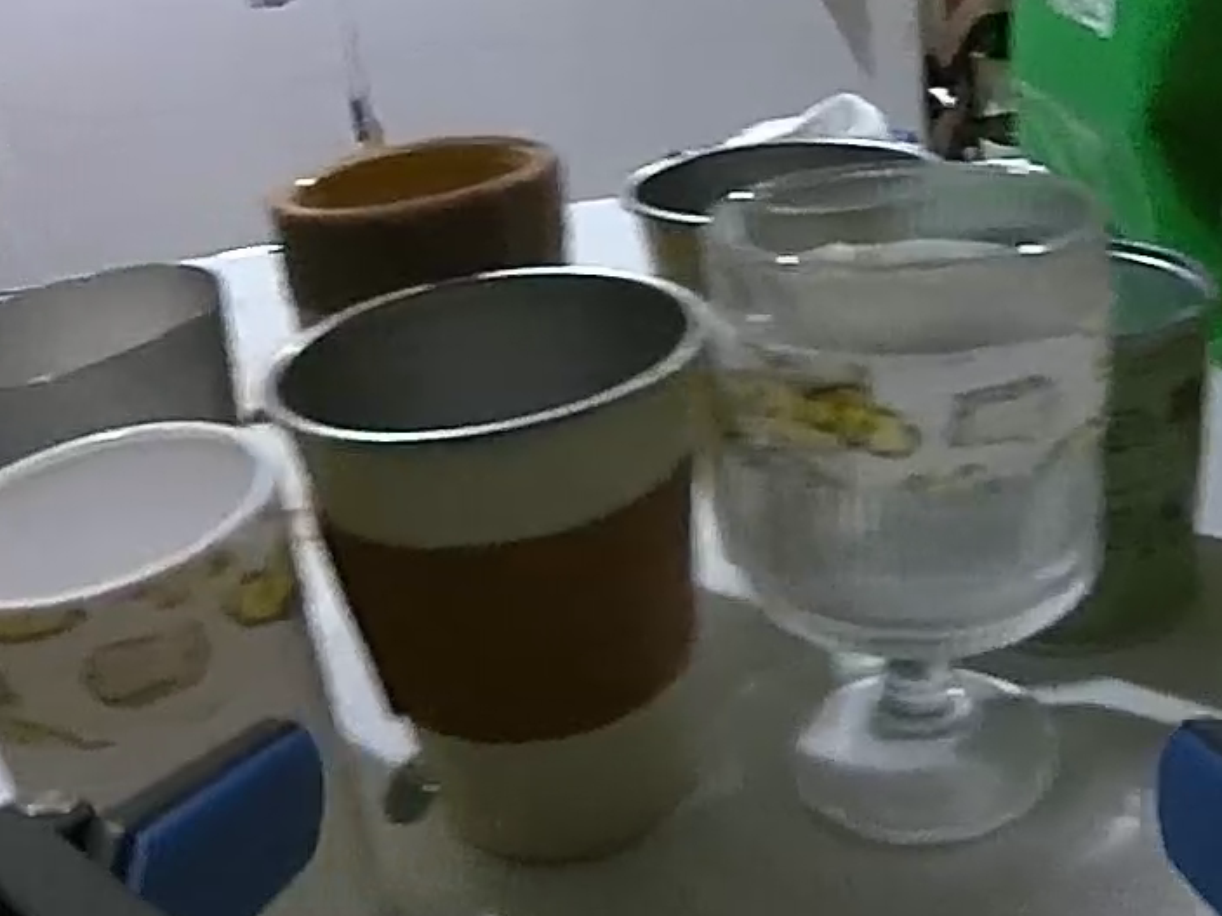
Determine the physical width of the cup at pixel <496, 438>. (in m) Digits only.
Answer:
0.064
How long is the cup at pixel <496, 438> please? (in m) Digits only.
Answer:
0.116
